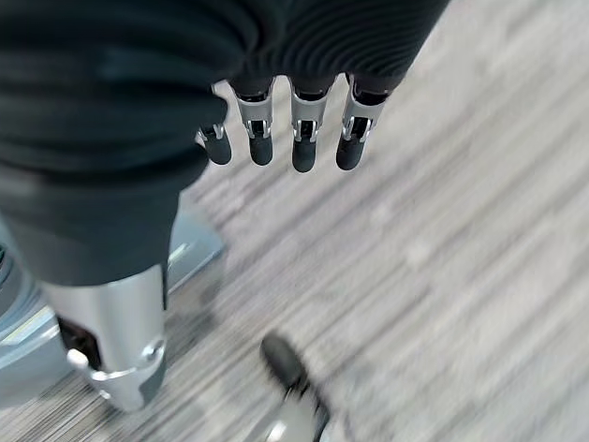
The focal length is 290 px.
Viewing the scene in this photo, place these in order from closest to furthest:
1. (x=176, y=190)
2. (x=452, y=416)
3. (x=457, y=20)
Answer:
(x=176, y=190)
(x=452, y=416)
(x=457, y=20)

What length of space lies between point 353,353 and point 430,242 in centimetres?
27.5

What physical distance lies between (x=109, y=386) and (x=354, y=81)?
0.111 m

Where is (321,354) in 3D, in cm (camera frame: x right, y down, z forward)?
(5.2, 26.1, 57.0)

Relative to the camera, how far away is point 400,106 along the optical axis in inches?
28.46

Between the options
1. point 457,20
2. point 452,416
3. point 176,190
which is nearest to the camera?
point 176,190

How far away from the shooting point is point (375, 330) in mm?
580

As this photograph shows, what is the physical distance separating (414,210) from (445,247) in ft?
0.319

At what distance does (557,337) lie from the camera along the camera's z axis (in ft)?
1.838

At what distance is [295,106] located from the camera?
0.478 ft

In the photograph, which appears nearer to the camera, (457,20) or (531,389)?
(531,389)

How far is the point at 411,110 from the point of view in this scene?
716 mm

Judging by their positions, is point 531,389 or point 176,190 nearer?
point 176,190

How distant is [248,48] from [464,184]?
69.9 centimetres

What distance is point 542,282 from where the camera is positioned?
0.590 m

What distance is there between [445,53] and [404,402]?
786mm

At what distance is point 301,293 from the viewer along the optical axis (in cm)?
60.6

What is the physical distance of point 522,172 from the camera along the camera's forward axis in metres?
0.657

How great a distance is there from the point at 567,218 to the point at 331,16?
781mm

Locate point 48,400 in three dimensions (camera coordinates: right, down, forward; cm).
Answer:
(-50.1, 36.5, 56.1)

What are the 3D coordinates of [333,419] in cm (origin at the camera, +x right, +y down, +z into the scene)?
(7.2, 36.6, 53.6)

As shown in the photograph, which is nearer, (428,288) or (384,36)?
(384,36)

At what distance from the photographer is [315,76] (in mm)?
86
